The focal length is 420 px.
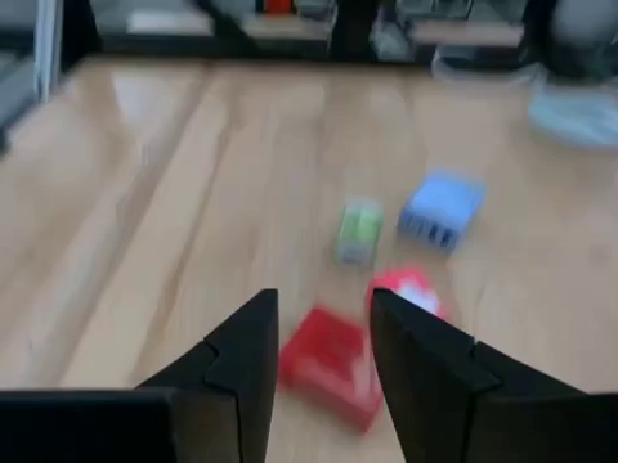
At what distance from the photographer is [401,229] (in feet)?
1.025

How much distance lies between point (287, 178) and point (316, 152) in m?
0.048

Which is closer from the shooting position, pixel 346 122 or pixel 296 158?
pixel 296 158

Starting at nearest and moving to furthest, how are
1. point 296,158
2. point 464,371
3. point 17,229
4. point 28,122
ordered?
1. point 464,371
2. point 17,229
3. point 296,158
4. point 28,122

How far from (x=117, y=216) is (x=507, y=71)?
47.8 cm

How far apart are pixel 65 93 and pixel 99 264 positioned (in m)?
0.291

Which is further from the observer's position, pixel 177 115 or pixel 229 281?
pixel 177 115

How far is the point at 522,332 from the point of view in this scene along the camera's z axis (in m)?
0.258

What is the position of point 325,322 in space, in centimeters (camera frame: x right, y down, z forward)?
(0.8, 4.9, 22.3)

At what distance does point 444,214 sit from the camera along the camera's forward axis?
0.297 meters

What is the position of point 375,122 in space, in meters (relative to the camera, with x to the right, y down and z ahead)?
(0.068, -0.113, 0.437)

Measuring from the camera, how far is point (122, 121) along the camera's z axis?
42.1 centimetres

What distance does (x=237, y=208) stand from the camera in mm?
329

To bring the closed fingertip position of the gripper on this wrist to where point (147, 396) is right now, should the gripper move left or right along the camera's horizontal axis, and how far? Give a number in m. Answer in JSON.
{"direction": "left", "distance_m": 0.017}

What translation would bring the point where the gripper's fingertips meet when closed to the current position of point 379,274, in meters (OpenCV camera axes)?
(0.044, 0.011, 0.177)

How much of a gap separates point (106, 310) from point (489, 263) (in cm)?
26.0

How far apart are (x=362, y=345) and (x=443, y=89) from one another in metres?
0.387

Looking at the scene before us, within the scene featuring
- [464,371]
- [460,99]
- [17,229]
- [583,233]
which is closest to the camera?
[464,371]

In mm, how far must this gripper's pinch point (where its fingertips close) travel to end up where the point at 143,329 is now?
175

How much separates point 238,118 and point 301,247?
0.196m

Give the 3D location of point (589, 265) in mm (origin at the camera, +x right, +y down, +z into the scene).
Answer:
(196, 24, 301)

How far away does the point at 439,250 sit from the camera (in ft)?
0.999

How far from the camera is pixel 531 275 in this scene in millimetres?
293

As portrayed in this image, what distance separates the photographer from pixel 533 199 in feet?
1.158

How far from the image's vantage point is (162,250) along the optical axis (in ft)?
0.960

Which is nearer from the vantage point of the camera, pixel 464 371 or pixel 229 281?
pixel 464 371

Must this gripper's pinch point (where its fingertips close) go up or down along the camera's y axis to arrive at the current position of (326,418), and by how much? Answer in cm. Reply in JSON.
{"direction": "down", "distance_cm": 7.8}
